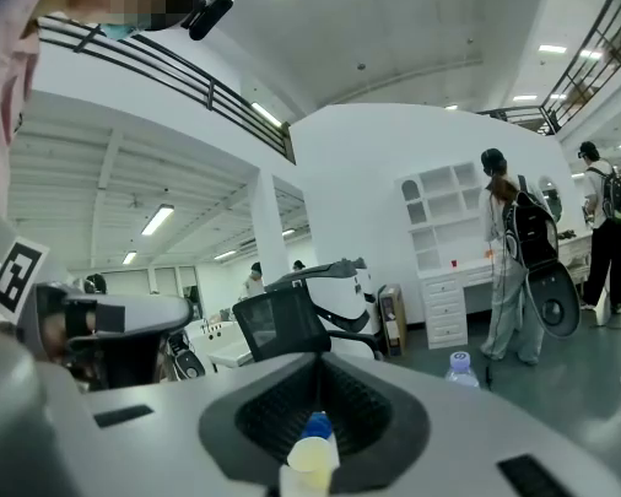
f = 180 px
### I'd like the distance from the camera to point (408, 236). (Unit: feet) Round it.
6

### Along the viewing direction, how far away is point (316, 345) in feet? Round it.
3

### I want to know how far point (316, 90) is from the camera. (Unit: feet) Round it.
15

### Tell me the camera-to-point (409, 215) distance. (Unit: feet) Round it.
6

